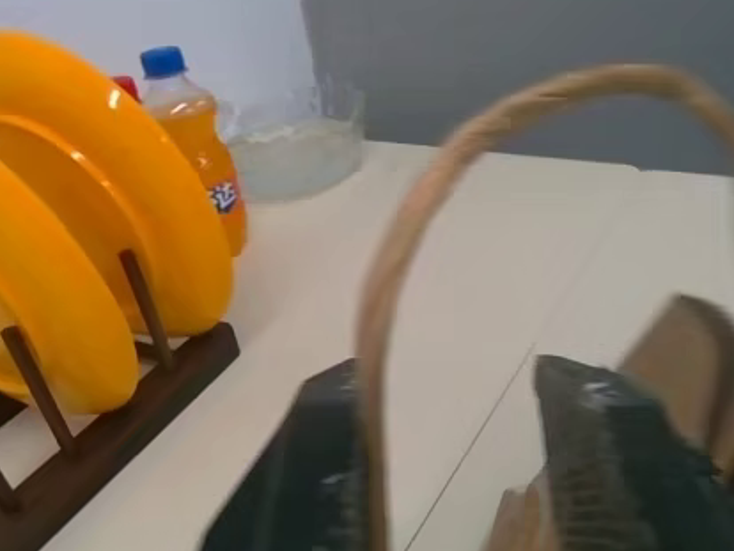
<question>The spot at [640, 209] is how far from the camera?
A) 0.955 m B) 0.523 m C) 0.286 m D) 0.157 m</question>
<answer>B) 0.523 m</answer>
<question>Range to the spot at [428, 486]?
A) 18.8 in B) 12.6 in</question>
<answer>B) 12.6 in</answer>
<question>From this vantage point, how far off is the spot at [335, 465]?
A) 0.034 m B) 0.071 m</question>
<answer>B) 0.071 m</answer>
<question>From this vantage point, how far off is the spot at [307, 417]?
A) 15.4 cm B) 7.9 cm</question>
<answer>B) 7.9 cm</answer>
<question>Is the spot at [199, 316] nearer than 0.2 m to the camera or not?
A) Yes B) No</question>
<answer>B) No</answer>
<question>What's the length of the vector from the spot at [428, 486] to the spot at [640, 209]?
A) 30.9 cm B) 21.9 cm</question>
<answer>A) 30.9 cm</answer>
